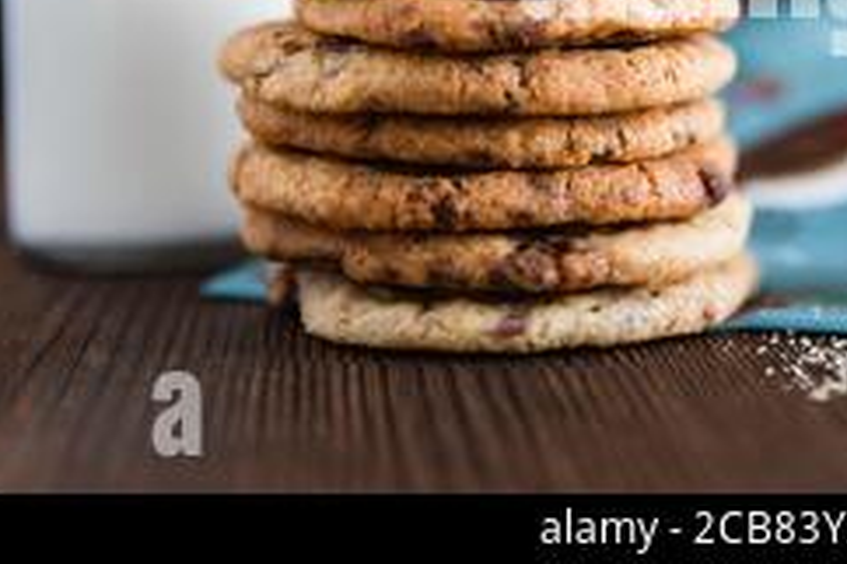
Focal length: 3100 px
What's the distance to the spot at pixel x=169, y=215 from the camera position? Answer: 555 millimetres
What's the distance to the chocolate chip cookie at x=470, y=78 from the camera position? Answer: 482 millimetres
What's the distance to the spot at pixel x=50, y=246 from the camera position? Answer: 555 millimetres
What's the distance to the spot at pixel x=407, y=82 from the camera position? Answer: 483 millimetres
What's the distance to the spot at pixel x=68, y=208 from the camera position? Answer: 554 millimetres
